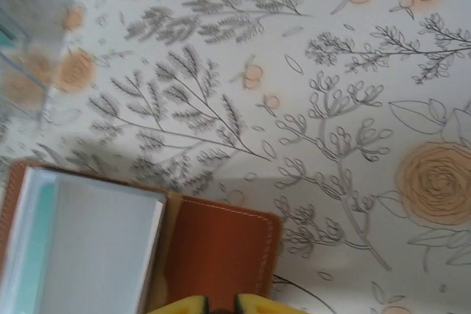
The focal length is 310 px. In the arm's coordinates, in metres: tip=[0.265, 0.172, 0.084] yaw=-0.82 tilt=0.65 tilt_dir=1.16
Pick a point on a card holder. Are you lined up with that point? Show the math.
Card holder: pixel (224, 248)
Spot straight below the gripper: (254, 283)
Error right in the picture ≈ -0.013 m
Error up in the picture ≈ 0.016 m
Picture right, in the arm's axes = (cos(yaw), sin(yaw)) = (cos(-0.82), sin(-0.82)) = (0.682, -0.731)
Picture up, in the arm's axes = (-sin(yaw), cos(yaw)) = (0.731, 0.682)
Move = error right × picture right + error up × picture up = -0.013 × (0.682, -0.731) + 0.016 × (0.731, 0.682) = (0.003, 0.020) m
Target = tip + move = (0.265, 0.172) + (0.003, 0.020) = (0.268, 0.192) m
Length of the move = √(0.003² + 0.020²) = 0.02022 m
Lined up (within 0.02 m)? 0.02022 ≥ 0.02, so no
